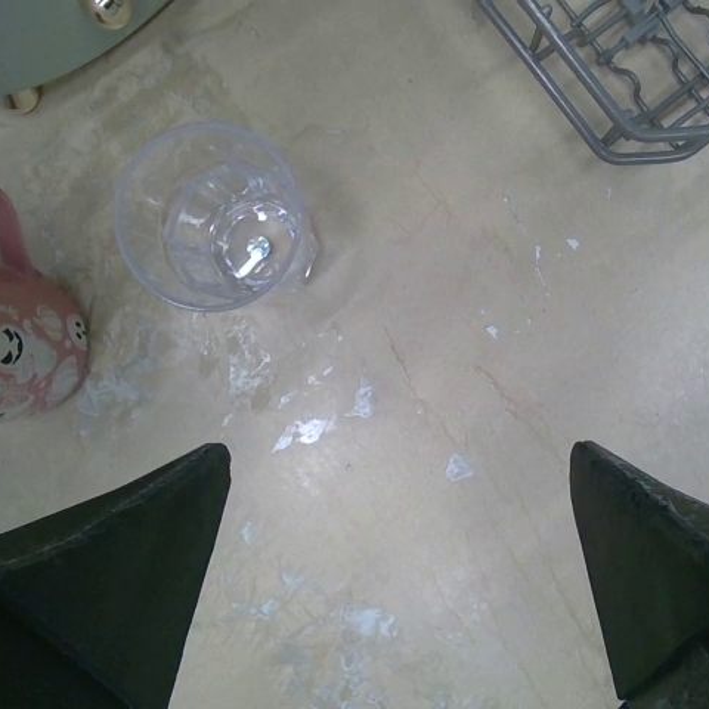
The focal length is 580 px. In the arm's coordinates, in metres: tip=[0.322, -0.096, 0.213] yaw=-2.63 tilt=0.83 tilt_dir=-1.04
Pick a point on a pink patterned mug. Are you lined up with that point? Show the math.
Pink patterned mug: at (2, 333)
Going straight down, the gripper lands at: (416, 401)
Gap right in the image ≈ -0.193 m
Gap up in the image ≈ 0.037 m
Image right, in the arm's axes = (cos(yaw), sin(yaw)) = (cos(-2.63), sin(-2.63)) = (-0.872, -0.490)
Image up, in the arm's axes = (-sin(yaw), cos(yaw)) = (0.490, -0.872)
Move = gap right · image right + gap up · image up = -0.193 · (-0.872, -0.490) + 0.037 · (0.490, -0.872) = (0.186, 0.062) m
Goal = tip + move = (0.322, -0.096) + (0.186, 0.062) = (0.508, -0.034) m
Distance to move = √(0.186² + 0.062²) = 0.196 m
Lined up (within 0.02 m)? 0.196 ≥ 0.02, so no
